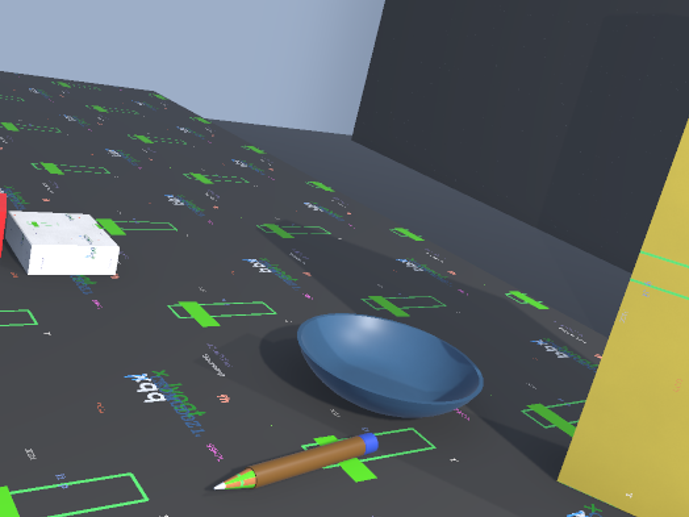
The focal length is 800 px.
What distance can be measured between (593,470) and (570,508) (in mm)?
30

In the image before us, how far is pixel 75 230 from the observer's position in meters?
0.655

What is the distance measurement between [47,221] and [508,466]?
0.415 m

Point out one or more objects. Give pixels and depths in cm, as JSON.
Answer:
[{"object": "box", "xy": [61, 244], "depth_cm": 61.9}, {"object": "marker", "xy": [301, 462], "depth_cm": 44.3}, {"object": "bowl", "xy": [388, 365], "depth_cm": 60.7}]

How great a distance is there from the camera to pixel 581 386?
676mm

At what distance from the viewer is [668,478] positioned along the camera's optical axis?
48.7 centimetres

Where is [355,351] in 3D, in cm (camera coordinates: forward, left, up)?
(60.7, -0.8, -7.0)

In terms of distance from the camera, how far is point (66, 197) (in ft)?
2.681

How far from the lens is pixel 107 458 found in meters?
0.417

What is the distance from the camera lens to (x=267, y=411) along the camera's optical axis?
50.6 cm

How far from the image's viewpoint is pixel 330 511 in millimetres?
425

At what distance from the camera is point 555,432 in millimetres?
582

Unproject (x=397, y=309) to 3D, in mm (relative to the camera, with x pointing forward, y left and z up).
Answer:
(741, -48, -47)
